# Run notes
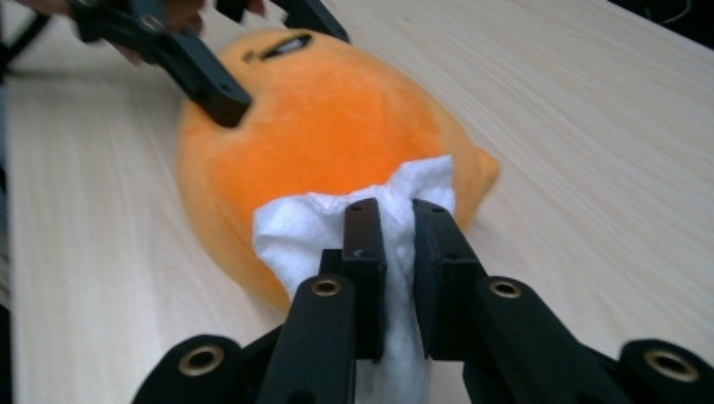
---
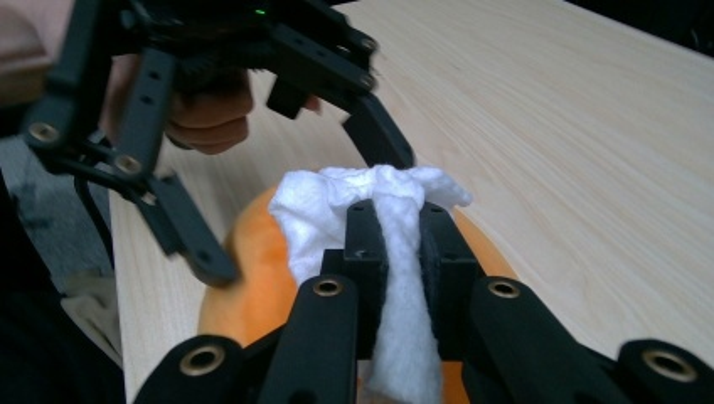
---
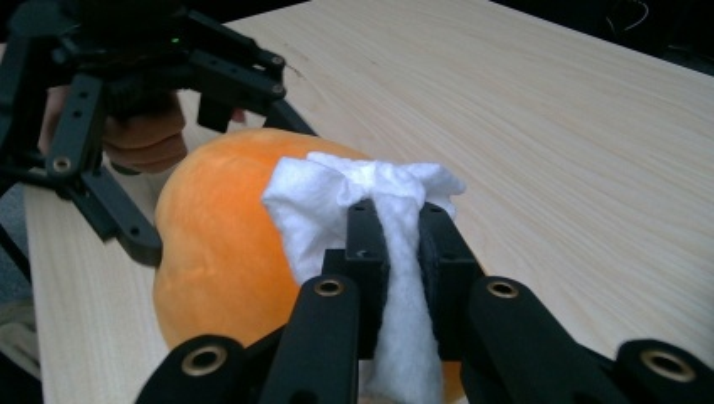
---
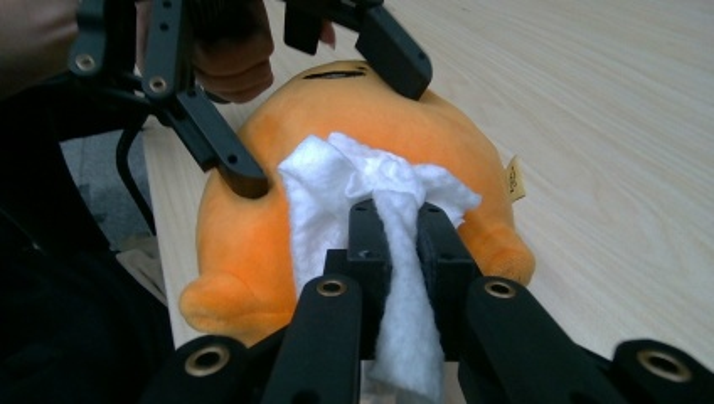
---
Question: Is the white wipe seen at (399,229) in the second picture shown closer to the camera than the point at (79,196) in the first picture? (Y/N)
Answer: Y.

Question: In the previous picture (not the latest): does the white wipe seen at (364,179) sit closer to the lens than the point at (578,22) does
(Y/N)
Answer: Y.

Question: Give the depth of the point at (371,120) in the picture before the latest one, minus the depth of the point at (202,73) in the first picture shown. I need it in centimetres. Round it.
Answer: 21 cm.

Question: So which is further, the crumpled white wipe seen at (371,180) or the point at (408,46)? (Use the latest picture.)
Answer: The point at (408,46).

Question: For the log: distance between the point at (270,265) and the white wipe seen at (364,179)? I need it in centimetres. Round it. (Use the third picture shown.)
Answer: 4 cm.

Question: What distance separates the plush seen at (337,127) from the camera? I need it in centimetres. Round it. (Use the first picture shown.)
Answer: 11 cm.

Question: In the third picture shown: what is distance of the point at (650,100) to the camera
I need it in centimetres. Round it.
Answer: 35 cm.

